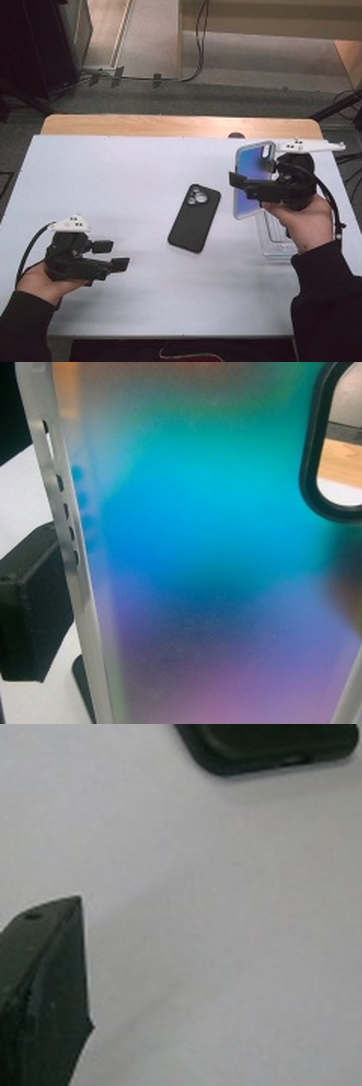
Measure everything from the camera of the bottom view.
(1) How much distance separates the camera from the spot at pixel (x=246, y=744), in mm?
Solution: Roughly 213 millimeters.
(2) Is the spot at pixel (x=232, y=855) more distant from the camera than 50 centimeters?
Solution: No.
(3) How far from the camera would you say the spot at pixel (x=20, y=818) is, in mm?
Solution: Roughly 178 millimeters.
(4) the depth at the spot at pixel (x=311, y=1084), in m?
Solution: Roughly 0.167 meters.
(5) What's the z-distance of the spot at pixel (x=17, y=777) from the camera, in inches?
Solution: Roughly 7.3 inches.
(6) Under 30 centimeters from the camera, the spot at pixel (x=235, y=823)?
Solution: Yes.
